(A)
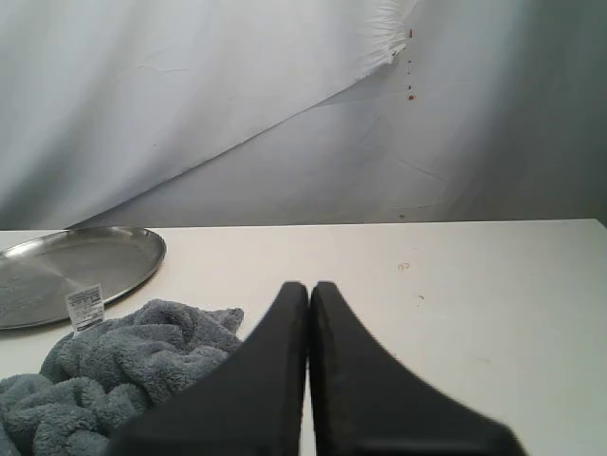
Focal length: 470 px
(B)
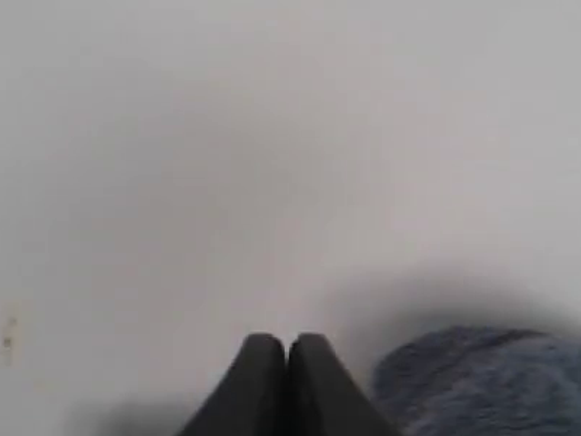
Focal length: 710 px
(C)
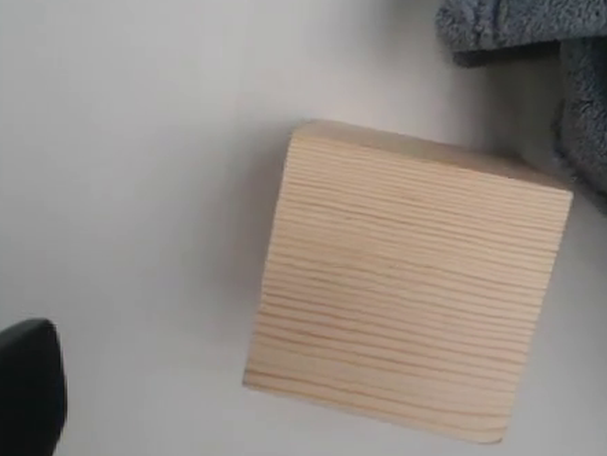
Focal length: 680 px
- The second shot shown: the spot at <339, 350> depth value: 24.5 centimetres
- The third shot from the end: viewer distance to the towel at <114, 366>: 35.3 centimetres
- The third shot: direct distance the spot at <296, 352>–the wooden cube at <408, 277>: 4.0 centimetres
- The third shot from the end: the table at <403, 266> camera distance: 58.1 centimetres
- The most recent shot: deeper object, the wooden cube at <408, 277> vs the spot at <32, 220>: The spot at <32, 220>
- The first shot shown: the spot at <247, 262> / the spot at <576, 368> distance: 38.0 centimetres
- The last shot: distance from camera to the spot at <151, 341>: 29.2 centimetres
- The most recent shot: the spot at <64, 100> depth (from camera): 27.7 centimetres
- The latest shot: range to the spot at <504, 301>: 18.6 centimetres
